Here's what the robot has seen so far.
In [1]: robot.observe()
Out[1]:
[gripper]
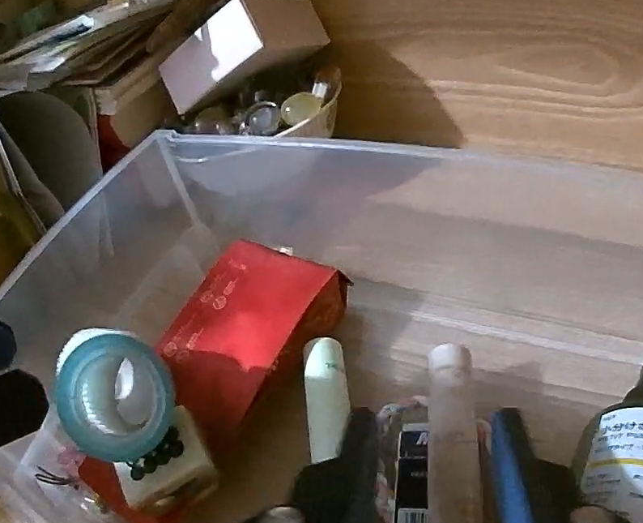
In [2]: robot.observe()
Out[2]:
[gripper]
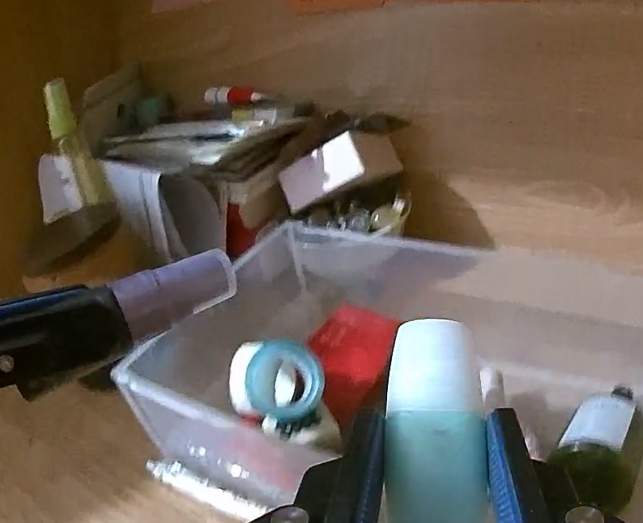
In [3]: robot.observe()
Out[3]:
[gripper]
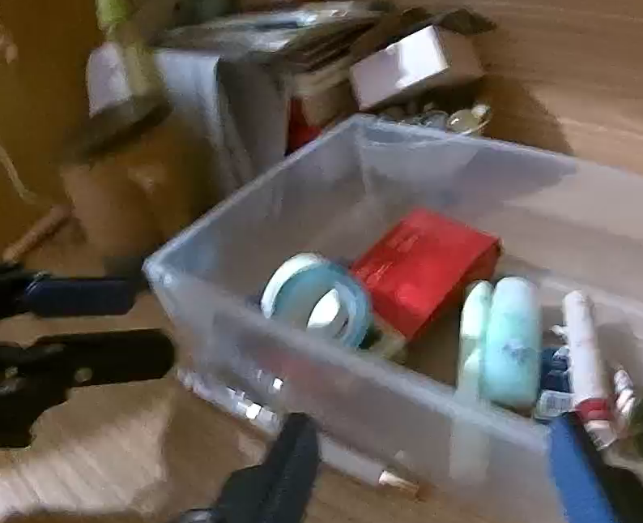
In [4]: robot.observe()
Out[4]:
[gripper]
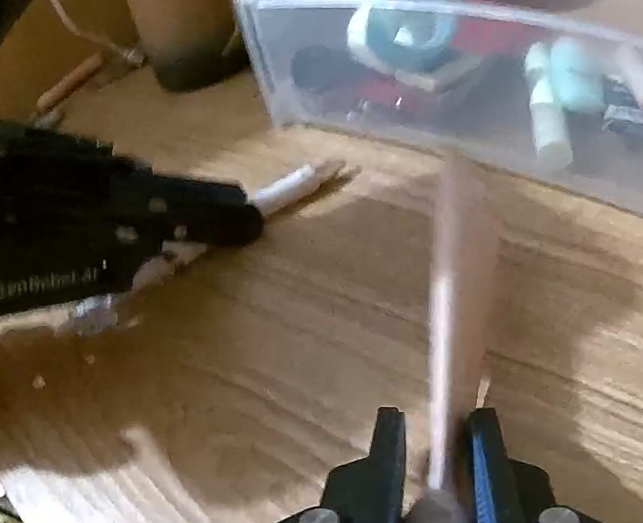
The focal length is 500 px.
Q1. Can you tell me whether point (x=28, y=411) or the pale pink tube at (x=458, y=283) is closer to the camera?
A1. the pale pink tube at (x=458, y=283)

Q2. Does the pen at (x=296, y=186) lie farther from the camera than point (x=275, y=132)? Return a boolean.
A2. false

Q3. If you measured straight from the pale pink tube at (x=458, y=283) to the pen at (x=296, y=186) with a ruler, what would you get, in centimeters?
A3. 10.6 cm

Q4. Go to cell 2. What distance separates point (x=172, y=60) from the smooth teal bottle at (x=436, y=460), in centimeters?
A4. 50.7 cm

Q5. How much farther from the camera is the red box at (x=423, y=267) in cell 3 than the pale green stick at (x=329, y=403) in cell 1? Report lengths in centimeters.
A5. 8.5 cm

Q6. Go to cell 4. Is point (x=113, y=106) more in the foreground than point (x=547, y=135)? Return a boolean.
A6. false

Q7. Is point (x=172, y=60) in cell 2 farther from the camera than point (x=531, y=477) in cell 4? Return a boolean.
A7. true

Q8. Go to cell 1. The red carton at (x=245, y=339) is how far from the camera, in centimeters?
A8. 18.8 cm

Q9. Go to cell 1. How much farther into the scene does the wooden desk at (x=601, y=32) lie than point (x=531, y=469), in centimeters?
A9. 12.5 cm

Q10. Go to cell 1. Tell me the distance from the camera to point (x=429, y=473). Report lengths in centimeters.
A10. 13.1 cm

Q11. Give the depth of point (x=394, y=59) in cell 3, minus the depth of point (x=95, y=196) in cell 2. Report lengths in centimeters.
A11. -5.8 cm

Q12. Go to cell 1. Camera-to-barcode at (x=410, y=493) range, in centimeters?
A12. 13.9 cm

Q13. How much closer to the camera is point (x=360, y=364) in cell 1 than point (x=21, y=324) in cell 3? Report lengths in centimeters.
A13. 15.8 cm

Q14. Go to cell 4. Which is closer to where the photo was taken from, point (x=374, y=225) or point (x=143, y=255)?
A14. point (x=143, y=255)

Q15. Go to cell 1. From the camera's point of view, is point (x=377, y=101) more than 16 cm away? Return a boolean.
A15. true

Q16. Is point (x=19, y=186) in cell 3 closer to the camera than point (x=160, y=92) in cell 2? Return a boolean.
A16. true

